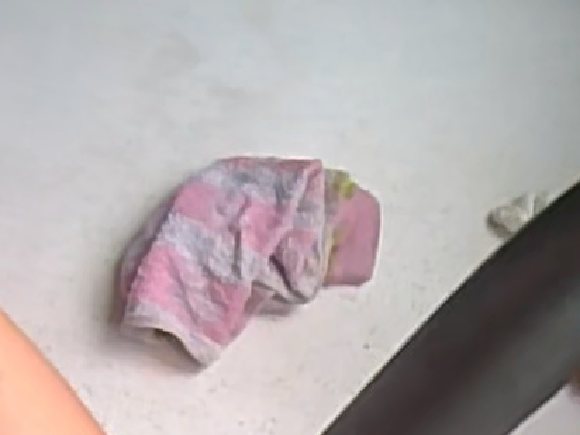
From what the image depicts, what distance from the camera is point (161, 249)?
0.567 meters

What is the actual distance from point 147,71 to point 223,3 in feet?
0.317

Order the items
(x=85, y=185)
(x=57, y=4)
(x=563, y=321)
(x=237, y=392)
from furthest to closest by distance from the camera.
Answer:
1. (x=57, y=4)
2. (x=85, y=185)
3. (x=237, y=392)
4. (x=563, y=321)

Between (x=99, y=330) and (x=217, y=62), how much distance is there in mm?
236

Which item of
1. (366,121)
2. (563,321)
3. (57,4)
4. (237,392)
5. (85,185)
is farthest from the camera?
(57,4)

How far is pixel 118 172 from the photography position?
653 mm

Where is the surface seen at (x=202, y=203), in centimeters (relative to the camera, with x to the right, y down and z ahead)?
(-5.2, -0.8, 59.8)

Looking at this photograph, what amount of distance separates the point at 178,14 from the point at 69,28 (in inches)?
3.26

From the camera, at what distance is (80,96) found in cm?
70.1

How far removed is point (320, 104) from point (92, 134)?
0.157 m

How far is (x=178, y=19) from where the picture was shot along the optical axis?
76.6 centimetres

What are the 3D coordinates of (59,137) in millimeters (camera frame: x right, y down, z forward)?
(-154, -54, 673)

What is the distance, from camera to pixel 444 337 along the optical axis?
6.56 inches

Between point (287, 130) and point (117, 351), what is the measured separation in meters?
0.202

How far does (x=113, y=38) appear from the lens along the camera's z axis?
2.451ft

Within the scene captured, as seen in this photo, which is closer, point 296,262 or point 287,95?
point 296,262

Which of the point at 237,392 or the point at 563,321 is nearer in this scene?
the point at 563,321

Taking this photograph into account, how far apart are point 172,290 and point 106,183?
11.4cm

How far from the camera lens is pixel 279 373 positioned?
56.3cm

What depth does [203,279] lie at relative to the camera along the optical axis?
570mm

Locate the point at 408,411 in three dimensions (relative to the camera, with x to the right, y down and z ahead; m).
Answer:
(0.020, 0.033, 0.170)

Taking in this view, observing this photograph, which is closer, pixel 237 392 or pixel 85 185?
pixel 237 392

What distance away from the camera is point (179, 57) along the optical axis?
0.727 metres
